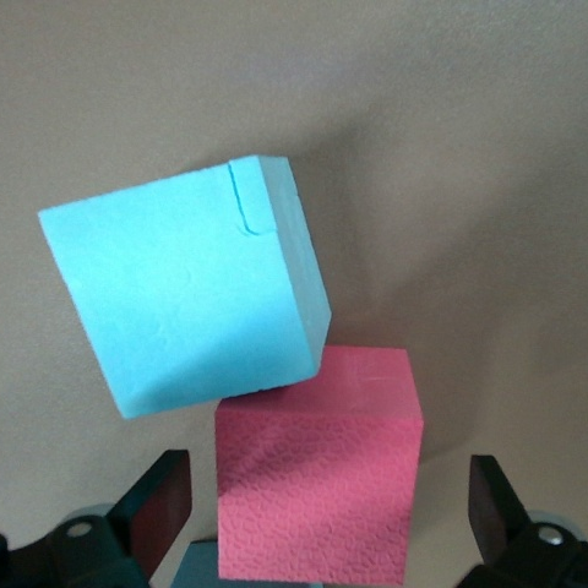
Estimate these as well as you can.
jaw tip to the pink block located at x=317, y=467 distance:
0.029 metres.
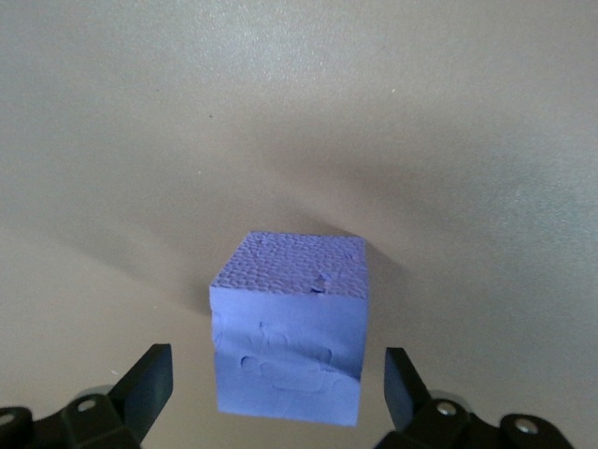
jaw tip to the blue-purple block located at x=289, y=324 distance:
0.040 metres.
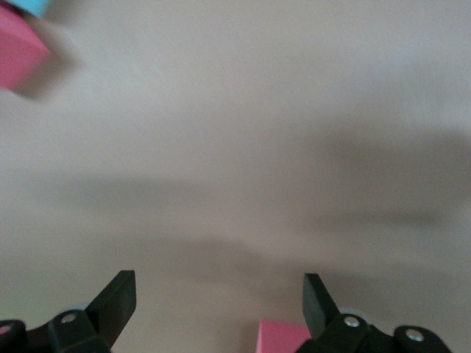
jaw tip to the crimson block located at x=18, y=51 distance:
0.277 metres.
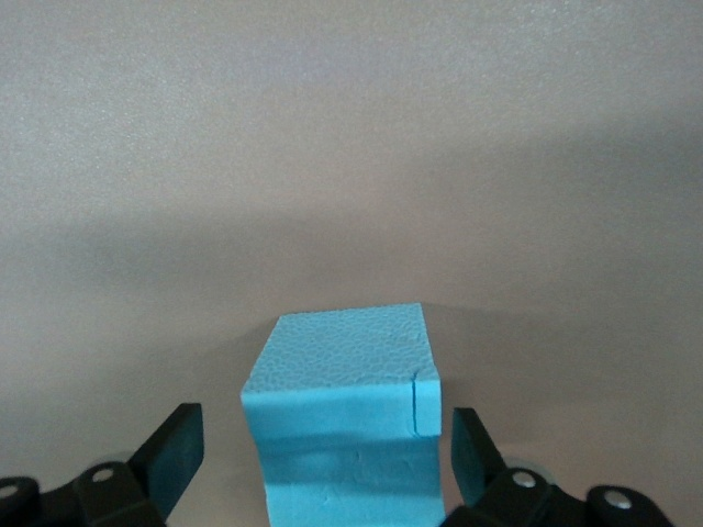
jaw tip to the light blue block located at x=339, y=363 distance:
0.043 metres.
